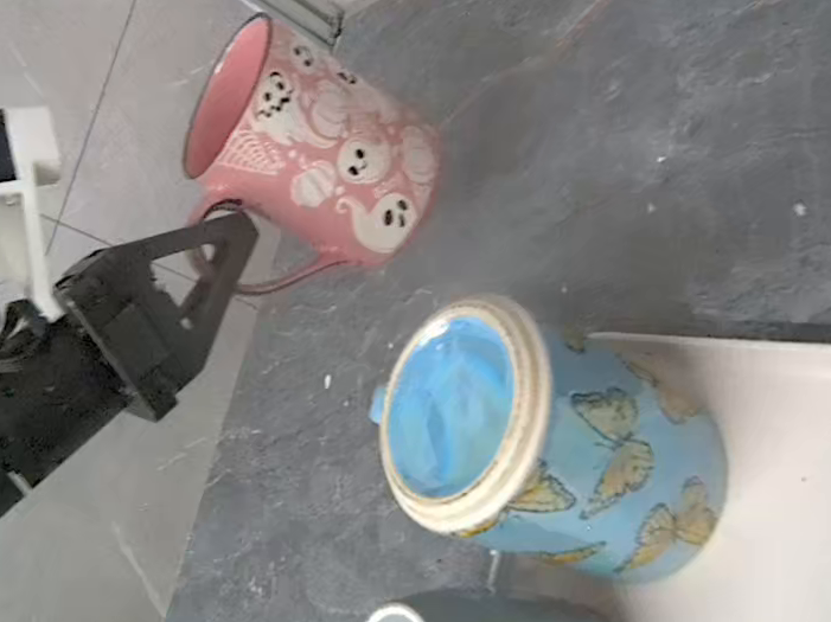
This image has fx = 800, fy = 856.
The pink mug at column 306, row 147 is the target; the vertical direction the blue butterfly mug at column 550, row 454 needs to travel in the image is up.
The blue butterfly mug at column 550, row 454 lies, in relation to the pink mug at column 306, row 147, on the right side of it in the image.
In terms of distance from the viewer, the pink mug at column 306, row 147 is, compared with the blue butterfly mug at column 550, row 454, farther.
